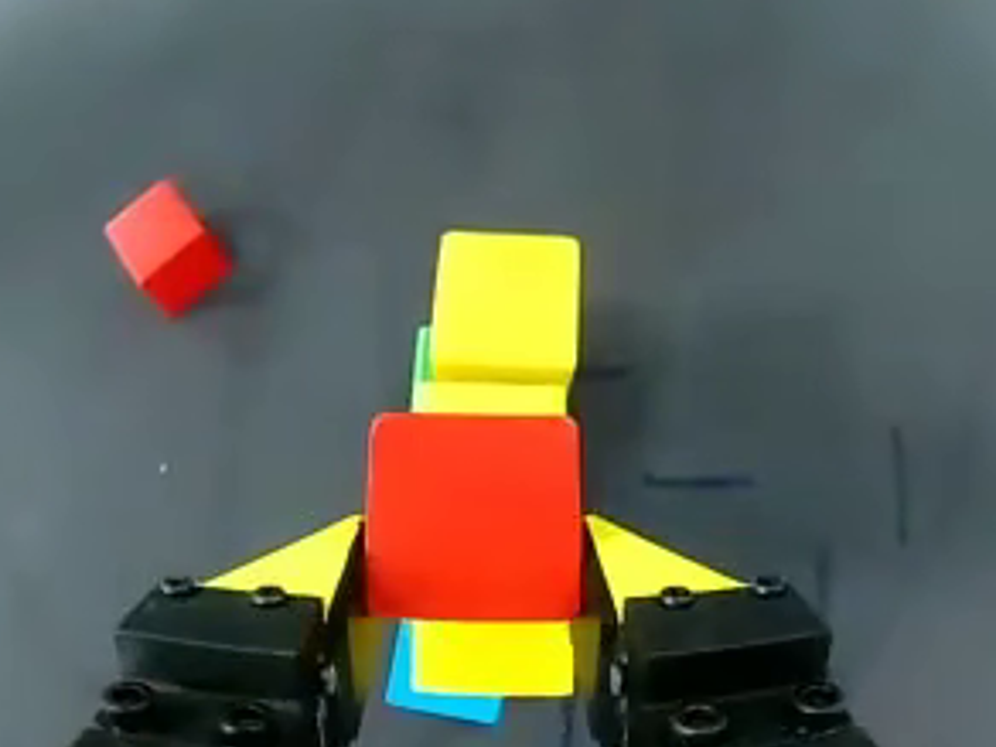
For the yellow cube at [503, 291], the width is 30 millimeters.
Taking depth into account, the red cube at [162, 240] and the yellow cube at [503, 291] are 138 millimeters apart.
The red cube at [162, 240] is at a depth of 226 millimeters.
